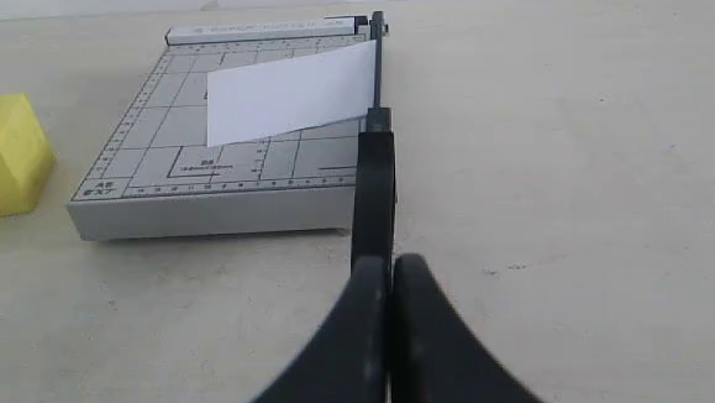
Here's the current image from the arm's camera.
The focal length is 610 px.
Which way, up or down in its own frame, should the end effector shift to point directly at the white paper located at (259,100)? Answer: down
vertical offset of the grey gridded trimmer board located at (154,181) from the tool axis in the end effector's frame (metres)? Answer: 0.084 down
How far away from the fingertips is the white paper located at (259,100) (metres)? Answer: 0.343
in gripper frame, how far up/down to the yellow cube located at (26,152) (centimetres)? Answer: 8.5 down
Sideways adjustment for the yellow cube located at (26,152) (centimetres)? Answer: 24.7 left
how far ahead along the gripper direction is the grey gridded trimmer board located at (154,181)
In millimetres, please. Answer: 241
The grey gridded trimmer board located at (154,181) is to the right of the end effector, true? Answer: no
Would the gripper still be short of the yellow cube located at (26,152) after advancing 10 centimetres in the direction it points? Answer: yes
